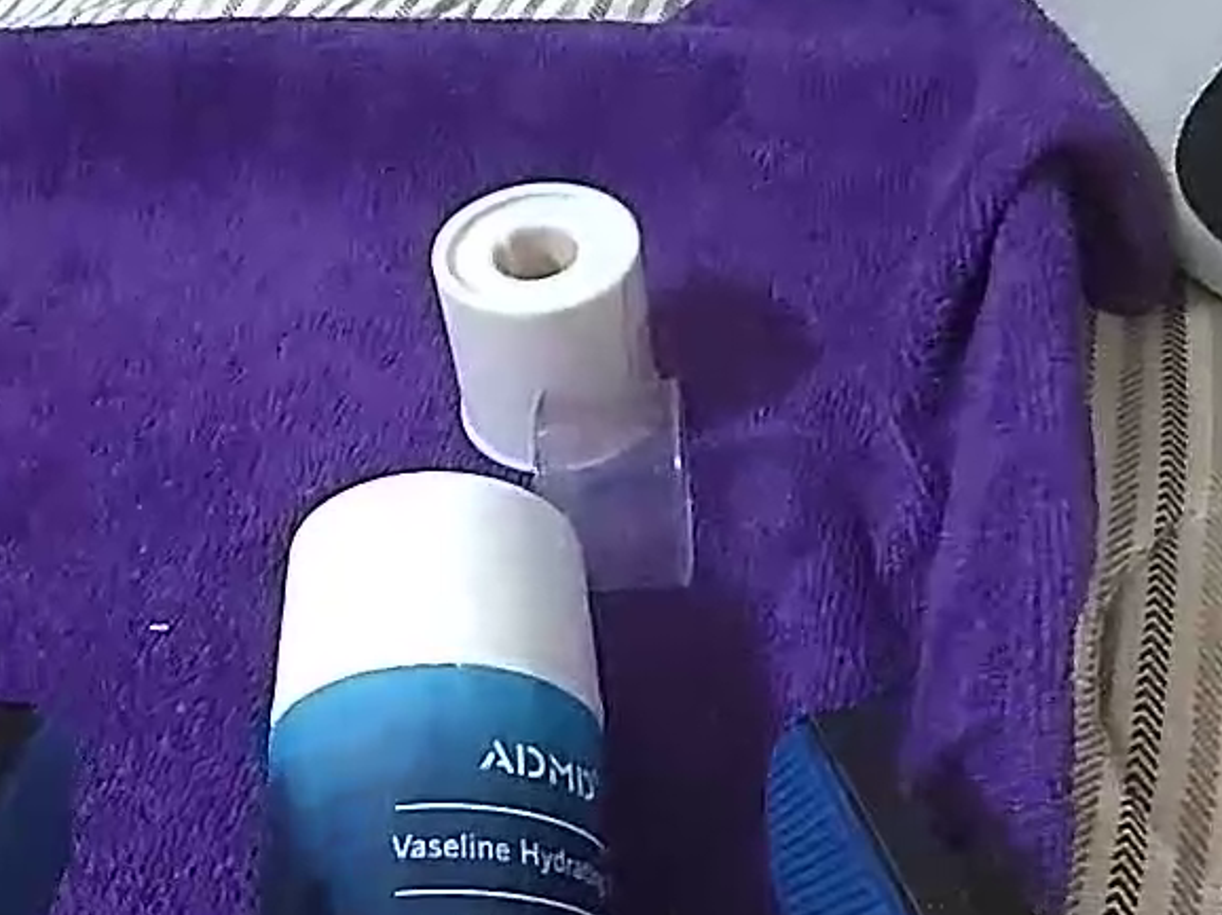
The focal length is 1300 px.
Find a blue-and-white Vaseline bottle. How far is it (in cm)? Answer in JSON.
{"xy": [440, 861], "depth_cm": 11.2}
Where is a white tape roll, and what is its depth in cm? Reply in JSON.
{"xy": [542, 311], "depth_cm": 16.8}
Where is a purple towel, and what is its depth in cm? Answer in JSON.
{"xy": [13, 438], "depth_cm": 21.4}
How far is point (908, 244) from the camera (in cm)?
18.1
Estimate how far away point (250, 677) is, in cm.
17.2
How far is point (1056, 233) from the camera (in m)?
0.155
